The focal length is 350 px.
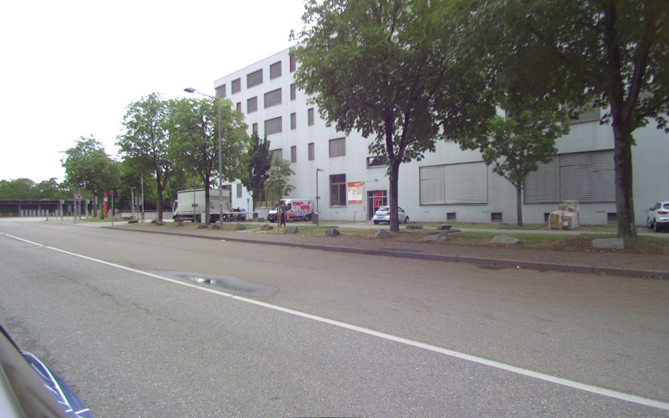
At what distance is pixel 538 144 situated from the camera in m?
20.9

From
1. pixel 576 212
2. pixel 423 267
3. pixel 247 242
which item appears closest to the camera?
pixel 423 267

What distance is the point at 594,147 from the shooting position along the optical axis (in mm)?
23294

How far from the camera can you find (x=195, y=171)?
88.2 feet

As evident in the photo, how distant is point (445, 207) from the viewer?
98.1ft

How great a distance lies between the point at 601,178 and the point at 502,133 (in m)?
7.05

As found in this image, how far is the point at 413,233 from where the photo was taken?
1513 centimetres

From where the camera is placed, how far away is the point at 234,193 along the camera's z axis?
1954 inches

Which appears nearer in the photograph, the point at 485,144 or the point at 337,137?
the point at 485,144

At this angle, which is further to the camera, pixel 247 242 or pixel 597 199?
pixel 597 199

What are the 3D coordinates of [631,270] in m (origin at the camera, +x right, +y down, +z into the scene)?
(6.22, 1.25, 7.17)

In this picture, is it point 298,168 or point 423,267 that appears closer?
point 423,267

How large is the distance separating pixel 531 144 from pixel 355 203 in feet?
54.3

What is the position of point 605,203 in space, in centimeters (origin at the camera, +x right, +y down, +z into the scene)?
(1820, -28, 2292)

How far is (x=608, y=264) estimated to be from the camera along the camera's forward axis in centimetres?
761

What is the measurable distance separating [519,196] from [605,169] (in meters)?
5.92

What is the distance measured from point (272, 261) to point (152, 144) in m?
25.8

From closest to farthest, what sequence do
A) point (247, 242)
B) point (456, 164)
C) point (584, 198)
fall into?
point (247, 242), point (584, 198), point (456, 164)

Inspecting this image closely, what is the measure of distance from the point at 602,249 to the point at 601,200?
17371 mm

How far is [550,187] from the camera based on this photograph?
985 inches

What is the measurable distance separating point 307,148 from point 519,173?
23706 millimetres

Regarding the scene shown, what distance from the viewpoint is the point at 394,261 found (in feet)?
32.1

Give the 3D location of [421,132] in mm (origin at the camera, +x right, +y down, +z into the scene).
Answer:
(4494, -3600, 16994)
